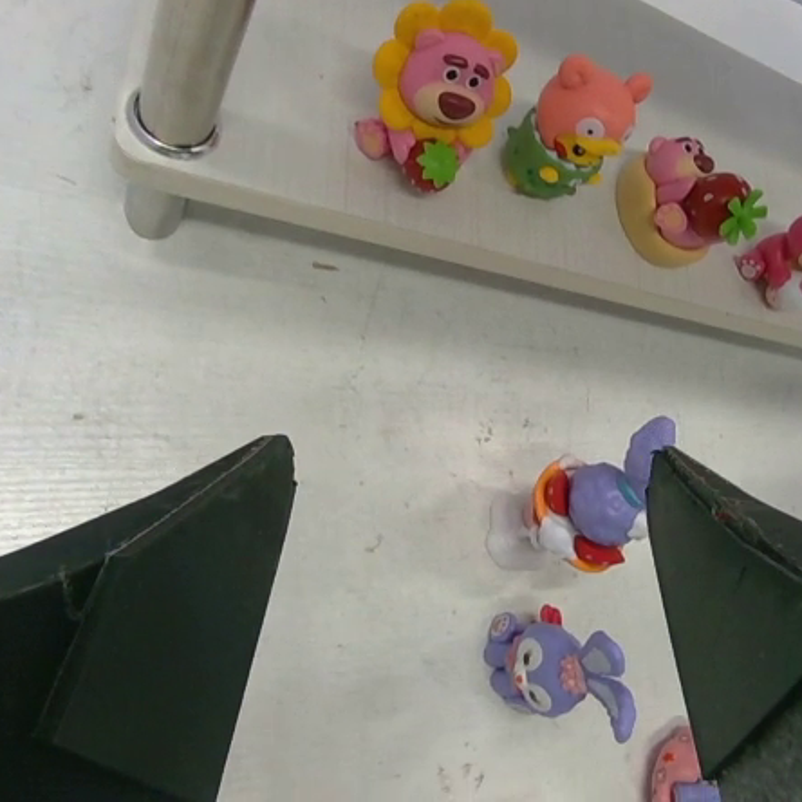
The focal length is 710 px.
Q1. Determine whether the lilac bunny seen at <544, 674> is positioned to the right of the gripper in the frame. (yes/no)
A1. Yes

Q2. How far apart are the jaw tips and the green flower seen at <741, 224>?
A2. Around 22.2 centimeters

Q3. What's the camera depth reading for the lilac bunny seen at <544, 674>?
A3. Around 27.7 centimeters

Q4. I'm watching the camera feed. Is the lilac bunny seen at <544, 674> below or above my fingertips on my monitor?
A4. Below

